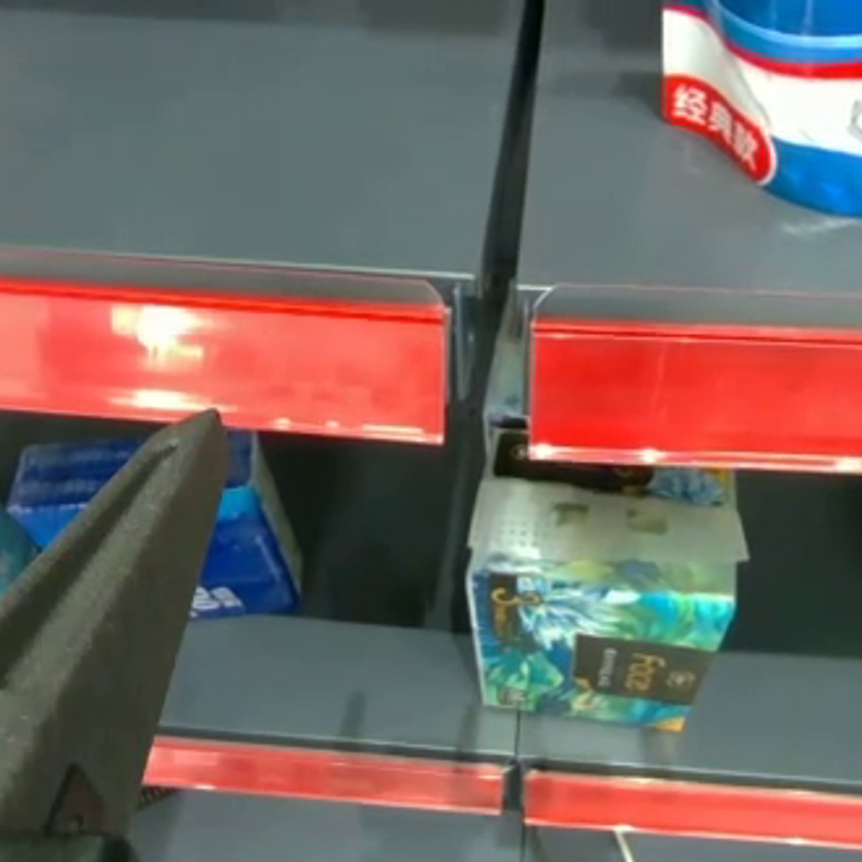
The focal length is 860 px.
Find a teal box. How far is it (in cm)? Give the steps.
Position in the image: (607, 544)
Opposite edges: (470, 561), (731, 613)
Size in pixels = √((731 - 470)² + (613 - 561)²) = 266 px
Physical size ≈ 12.8 cm
Depth = focal length · physical size / size in pixels = 860 · 12.8 / 266 = 41.4 cm
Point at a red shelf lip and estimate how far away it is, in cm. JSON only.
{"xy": [578, 800], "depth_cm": 55.9}
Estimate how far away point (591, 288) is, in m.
0.229
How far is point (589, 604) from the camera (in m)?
0.423
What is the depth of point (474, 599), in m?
0.434
